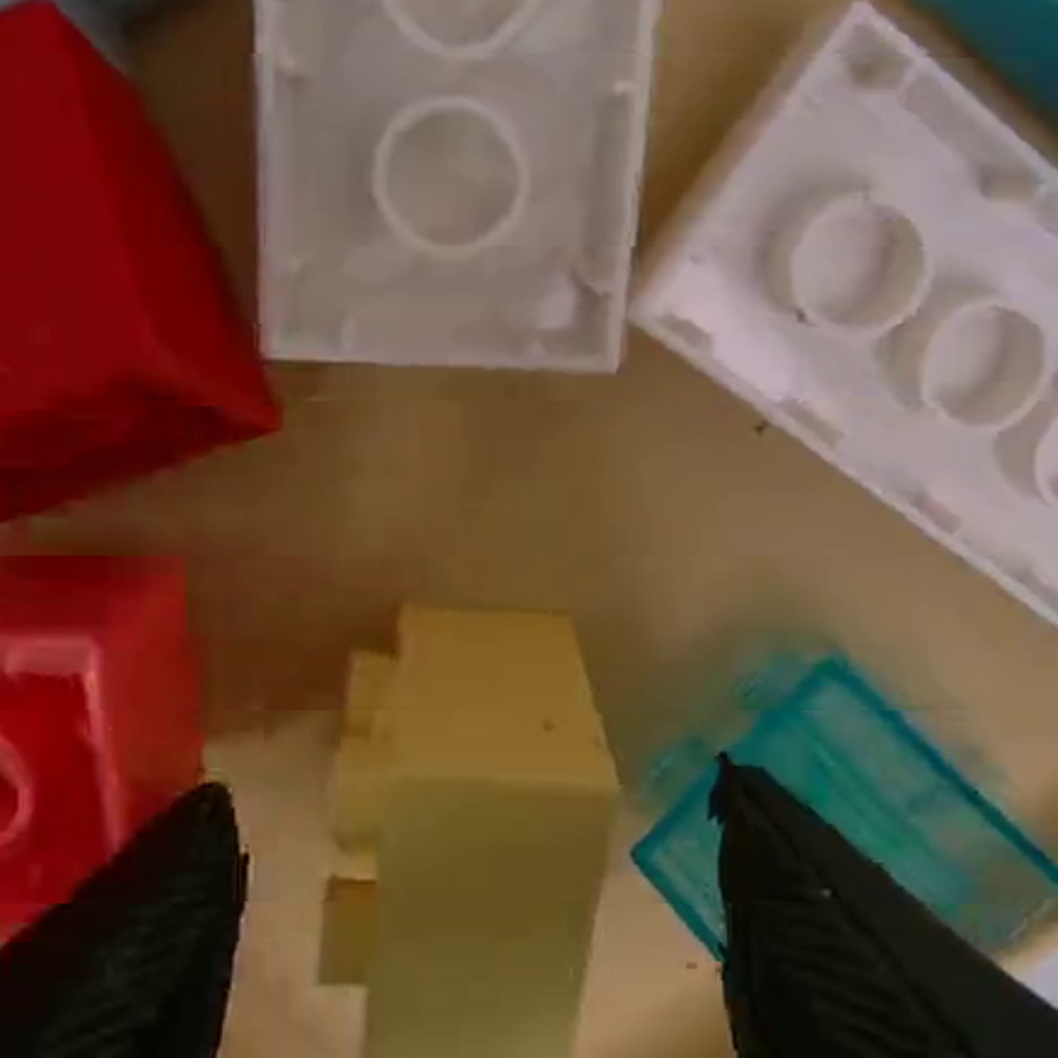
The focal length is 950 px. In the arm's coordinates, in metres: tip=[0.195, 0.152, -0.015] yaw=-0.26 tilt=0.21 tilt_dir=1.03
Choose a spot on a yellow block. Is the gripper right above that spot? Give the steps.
Yellow block: at (486, 865)
Going straight down, the gripper lands at: (482, 829)
Gap right in the image ≈ 0.000 m
Gap up in the image ≈ 0.009 m (as if seen from straight overhead; perspective puts the point's pixel below the landing spot)
Image right, in the arm's axes = (cos(yaw), sin(yaw)) = (cos(-0.26), sin(-0.26)) = (0.966, -0.257)
Image up, in the arm's axes = (-sin(yaw), cos(yaw)) = (0.257, 0.966)
Move = gap right · image right + gap up · image up = 0.000 · (0.966, -0.257) + 0.009 · (0.257, 0.966) = (0.002, 0.009) m
Goal = tip + move = (0.195, 0.152) + (0.002, 0.009) = (0.197, 0.161) m
Distance to move = √(0.002² + 0.009²) = 0.009 m
Lined up (within 0.02 m)? 0.009 < 0.02, so yes
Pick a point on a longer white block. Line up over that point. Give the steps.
Longer white block: at (1013, 358)
Going straight down, the gripper lands at: (482, 829)
Gap right in the image ≈ 0.049 m
Gap up in the image ≈ 0.047 m
Image right, in the arm's axes = (cos(yaw), sin(yaw)) = (cos(-0.26), sin(-0.26)) = (0.966, -0.257)
Image up, in the arm's axes = (-sin(yaw), cos(yaw)) = (0.257, 0.966)
Move = gap right · image right + gap up · image up = 0.049 · (0.966, -0.257) + 0.047 · (0.257, 0.966) = (0.059, 0.033) m
Goal = tip + move = (0.195, 0.152) + (0.059, 0.033) = (0.254, 0.185) m
Distance to move = √(0.059² + 0.033²) = 0.068 m
Lined up before moving (within 0.02 m)? 0.068 ≥ 0.02, so no
